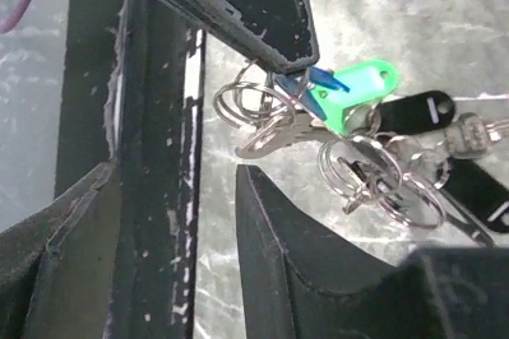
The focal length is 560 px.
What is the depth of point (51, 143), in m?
0.43
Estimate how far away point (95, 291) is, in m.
0.11
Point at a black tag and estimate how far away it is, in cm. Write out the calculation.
Location: (417, 115)
Edges: (380, 124), (454, 105)
Apparent size = √((454 − 380)² + (124 − 105)²) = 76 px
True size ≈ 4.0 cm
Depth = focal length × true size / apparent size = 560 × 4.0 / 76 = 29.5 cm
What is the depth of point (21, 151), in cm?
44.1
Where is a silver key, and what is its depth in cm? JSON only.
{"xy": [473, 134], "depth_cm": 29.7}
